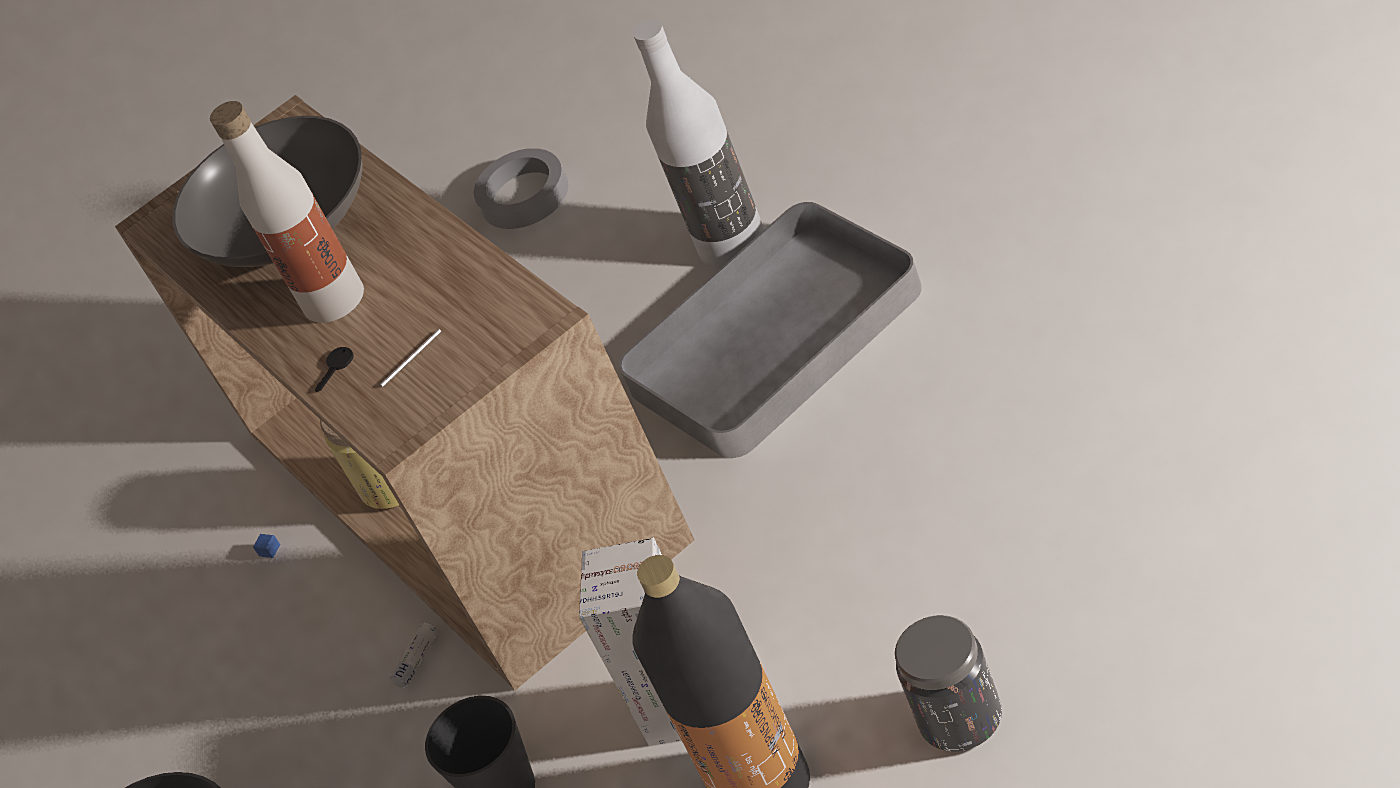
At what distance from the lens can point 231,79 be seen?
9.971ft

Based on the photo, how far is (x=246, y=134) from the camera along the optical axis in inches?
79.81

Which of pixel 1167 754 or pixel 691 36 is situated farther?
pixel 691 36

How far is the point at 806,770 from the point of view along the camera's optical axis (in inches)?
81.32

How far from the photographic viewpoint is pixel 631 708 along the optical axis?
2104 mm

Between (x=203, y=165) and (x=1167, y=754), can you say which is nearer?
(x=1167, y=754)

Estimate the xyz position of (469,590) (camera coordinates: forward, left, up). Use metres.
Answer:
(2.136, 0.206, -0.176)

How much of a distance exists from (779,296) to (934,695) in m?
0.62

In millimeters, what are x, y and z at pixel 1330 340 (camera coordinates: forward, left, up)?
(2230, -590, 50)

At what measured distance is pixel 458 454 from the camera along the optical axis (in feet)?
6.73

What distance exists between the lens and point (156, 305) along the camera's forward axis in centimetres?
277.7

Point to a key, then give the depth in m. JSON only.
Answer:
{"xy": [336, 363], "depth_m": 2.117}

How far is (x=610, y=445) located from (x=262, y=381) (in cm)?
53.9

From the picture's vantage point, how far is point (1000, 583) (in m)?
2.15

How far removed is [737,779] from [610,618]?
17.2 cm

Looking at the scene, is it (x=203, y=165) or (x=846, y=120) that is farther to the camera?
(x=846, y=120)

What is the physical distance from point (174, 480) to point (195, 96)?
67.1 centimetres

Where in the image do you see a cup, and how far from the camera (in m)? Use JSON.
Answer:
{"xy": [479, 746], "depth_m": 2.161}

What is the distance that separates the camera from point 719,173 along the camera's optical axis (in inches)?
96.35
